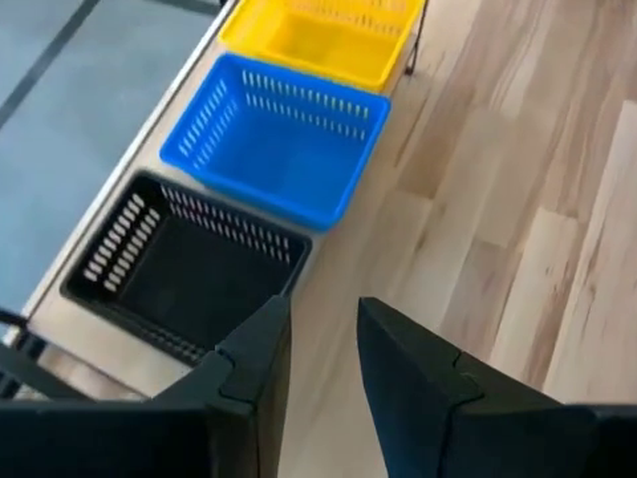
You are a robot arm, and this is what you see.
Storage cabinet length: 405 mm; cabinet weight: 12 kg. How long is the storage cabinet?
405 mm
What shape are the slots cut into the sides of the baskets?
Narrow, elongated slots
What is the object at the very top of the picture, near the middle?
It is a yellow plastic basket.
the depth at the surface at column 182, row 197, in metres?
0.343
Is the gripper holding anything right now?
No, its jaws are open with nothing between them.
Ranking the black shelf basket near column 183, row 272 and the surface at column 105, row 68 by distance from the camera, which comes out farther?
surface at column 105, row 68
